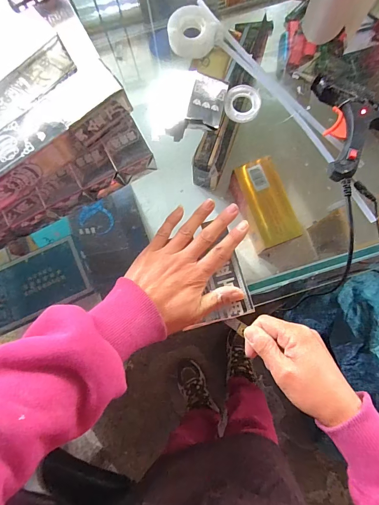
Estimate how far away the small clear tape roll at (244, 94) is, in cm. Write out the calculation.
Edge pixels: (242, 84), (242, 123)
Actual span ≈ 4.7 cm
Apparent span = 123 − 84 = 39 px
Focal length ≈ 310 px
Distance from the camera = focal length × actual span ÷ apparent span = 310 × 4.7 ÷ 39 = 37.4 cm
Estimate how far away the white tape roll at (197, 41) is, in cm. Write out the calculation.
Edge pixels: (191, 5), (191, 59)
Actual span ≈ 6.7 cm
Apparent span = 59 − 5 = 54 px
Distance from the camera = focal length × actual span ÷ apparent span = 310 × 6.7 ÷ 54 = 38.5 cm
